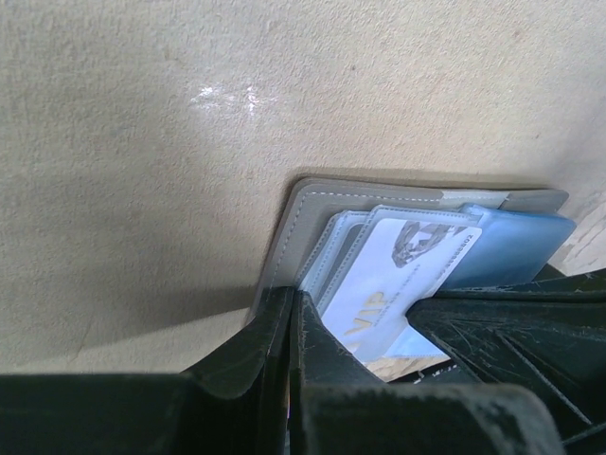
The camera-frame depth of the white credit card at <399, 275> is 16.4 cm.
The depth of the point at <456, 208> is 16.3 cm.
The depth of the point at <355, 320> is 17.3 cm.
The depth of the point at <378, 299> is 17.0 cm.
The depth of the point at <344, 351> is 9.1 cm.
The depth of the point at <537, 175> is 18.8 cm.
